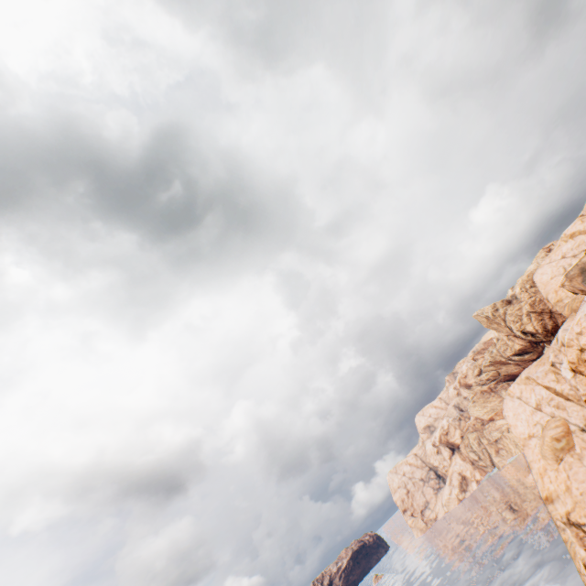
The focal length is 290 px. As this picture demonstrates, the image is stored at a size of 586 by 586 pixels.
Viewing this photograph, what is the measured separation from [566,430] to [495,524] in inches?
2374

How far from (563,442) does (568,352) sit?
21.4 metres

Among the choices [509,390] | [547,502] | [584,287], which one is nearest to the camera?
[584,287]

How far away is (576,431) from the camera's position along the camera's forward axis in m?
36.3

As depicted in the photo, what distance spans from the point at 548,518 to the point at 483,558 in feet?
59.8

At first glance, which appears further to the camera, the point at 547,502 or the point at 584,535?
the point at 547,502

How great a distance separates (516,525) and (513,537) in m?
4.80

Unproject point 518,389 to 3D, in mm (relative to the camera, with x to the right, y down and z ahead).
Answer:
(34086, 14589, 44250)

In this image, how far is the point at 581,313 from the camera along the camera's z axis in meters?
24.1

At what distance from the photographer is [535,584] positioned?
43.9 meters

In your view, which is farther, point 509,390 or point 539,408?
point 509,390

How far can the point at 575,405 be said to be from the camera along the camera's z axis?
3531 centimetres

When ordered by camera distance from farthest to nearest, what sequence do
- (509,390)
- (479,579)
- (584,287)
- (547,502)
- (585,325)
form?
(479,579) → (509,390) → (547,502) → (584,287) → (585,325)

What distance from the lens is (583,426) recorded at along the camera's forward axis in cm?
3519

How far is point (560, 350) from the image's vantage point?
35094 millimetres

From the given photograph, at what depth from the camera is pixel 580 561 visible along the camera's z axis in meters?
32.3

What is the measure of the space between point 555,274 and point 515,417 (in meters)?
22.1

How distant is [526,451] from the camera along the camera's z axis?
4253 centimetres

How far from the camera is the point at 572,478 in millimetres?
36688

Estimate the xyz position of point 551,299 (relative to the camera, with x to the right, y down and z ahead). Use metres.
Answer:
(36.14, 0.96, 40.94)

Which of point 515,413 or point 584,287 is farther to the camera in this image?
point 515,413

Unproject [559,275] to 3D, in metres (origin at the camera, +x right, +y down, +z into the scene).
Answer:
(38.91, -2.60, 42.72)

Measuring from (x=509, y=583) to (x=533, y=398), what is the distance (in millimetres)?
34936
